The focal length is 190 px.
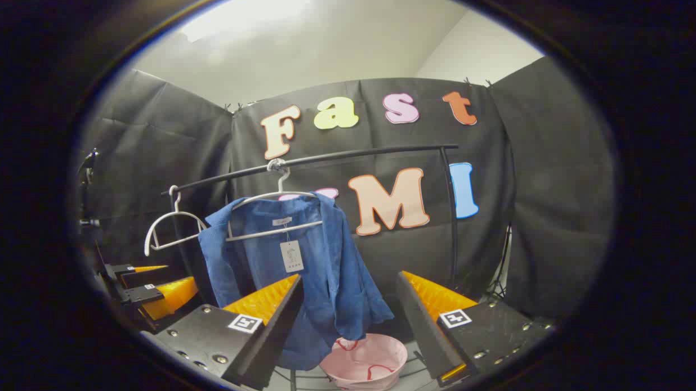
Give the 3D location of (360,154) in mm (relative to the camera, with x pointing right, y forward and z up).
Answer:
(32, 459, 122)

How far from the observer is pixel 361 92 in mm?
903

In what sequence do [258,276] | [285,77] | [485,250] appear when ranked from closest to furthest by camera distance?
1. [258,276]
2. [485,250]
3. [285,77]

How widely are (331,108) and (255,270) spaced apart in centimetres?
95.7

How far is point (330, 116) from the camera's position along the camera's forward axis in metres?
0.903

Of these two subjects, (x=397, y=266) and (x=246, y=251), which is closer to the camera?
(x=246, y=251)

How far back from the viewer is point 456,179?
2.575 ft

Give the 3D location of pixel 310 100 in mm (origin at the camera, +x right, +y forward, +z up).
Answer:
(-222, 930, 646)

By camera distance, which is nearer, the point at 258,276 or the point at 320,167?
the point at 258,276

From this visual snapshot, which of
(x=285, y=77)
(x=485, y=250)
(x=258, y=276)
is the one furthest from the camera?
(x=285, y=77)

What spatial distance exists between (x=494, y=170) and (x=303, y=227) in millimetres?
1032

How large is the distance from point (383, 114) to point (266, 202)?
0.802 meters

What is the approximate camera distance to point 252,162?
0.975 m

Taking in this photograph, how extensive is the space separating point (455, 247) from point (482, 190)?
0.565 m

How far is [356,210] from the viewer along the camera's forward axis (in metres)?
0.863

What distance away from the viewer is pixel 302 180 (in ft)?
3.049

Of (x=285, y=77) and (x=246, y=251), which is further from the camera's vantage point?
(x=285, y=77)

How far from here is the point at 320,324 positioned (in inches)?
16.81

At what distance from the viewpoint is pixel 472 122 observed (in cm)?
81.2

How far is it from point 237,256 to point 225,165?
84.9cm

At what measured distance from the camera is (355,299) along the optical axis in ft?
1.587

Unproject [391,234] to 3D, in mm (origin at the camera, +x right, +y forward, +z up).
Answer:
(209, 826, -210)

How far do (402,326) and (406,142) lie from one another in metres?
1.187
